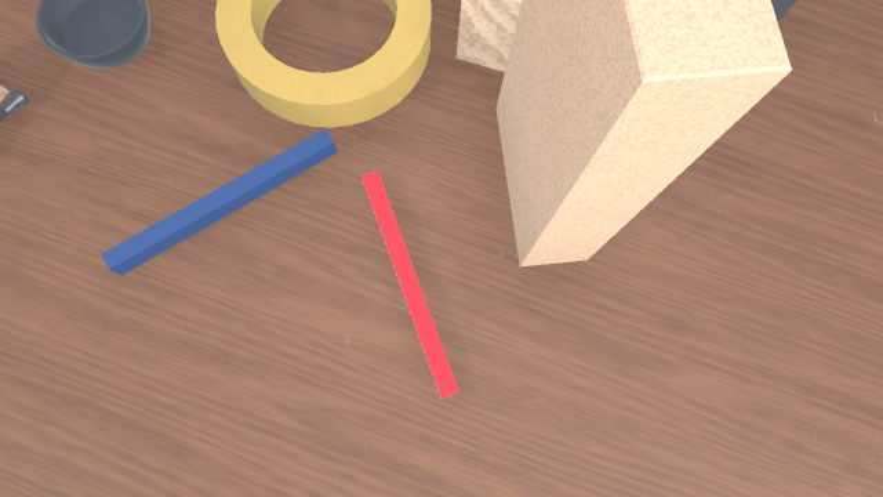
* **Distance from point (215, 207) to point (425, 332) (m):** 0.119
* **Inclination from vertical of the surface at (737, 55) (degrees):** 90
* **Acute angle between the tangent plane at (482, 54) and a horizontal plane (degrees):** 90
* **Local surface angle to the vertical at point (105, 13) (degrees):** 90
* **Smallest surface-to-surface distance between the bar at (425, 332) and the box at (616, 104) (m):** 0.051
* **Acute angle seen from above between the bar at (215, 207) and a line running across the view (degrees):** 33
